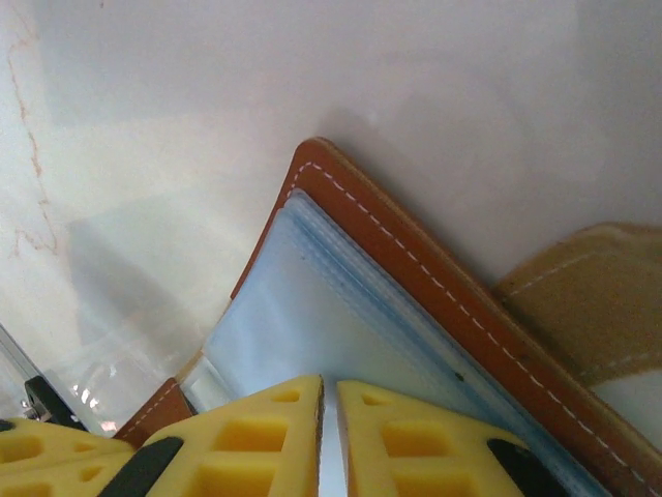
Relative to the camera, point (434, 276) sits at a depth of 2.8 in.
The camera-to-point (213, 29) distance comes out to 3.4 in.
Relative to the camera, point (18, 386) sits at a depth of 14.2 in.
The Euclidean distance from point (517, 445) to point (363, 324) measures 1.3 in.
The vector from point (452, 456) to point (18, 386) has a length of 17.0 in.
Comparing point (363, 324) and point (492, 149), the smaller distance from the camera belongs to point (492, 149).
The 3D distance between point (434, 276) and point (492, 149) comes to 0.9 in.
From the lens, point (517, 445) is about 2.5 in away.
